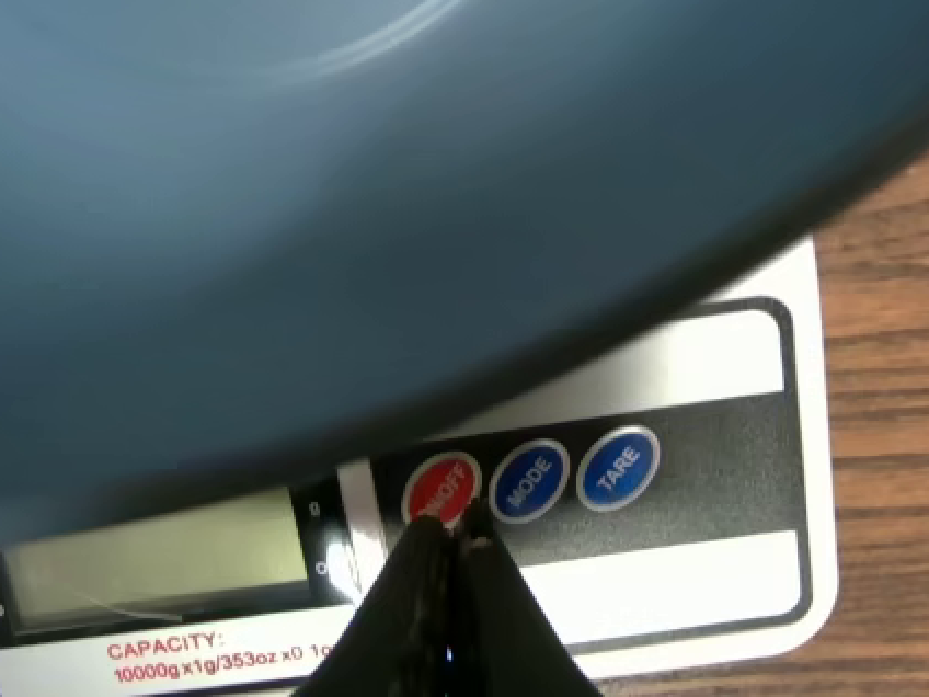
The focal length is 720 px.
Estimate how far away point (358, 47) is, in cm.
11.4
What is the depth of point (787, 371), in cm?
11.0
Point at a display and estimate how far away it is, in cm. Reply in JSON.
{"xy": [211, 555], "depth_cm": 11.7}
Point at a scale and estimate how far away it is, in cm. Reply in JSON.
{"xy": [649, 467], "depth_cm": 11.3}
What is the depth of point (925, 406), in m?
0.129
